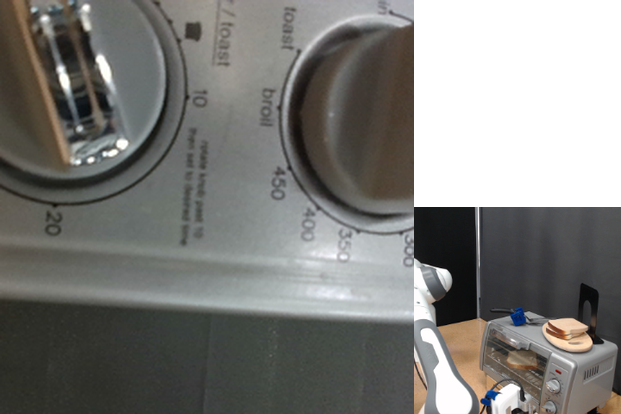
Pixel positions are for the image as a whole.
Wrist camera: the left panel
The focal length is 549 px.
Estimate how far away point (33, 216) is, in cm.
9.5
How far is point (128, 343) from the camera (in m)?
0.446
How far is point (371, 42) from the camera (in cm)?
10.1
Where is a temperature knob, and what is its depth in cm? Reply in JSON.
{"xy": [379, 118], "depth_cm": 9.8}
